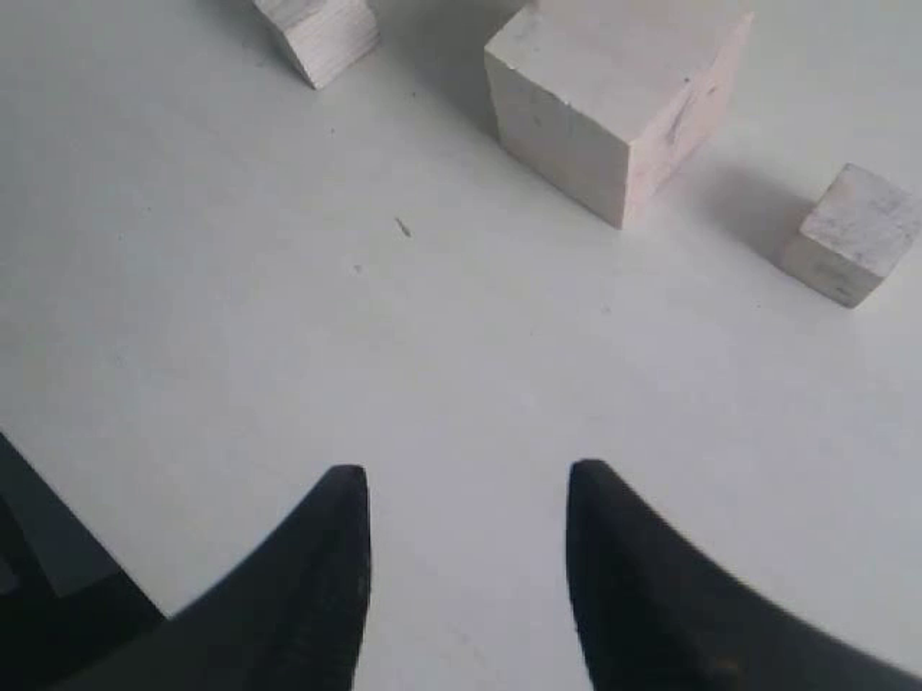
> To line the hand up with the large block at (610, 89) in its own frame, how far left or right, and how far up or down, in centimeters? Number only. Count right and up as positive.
[6.3, 5.9]
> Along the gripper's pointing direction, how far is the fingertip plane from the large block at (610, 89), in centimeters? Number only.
20.4
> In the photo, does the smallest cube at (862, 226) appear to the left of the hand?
no
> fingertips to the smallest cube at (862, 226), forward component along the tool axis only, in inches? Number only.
7.3
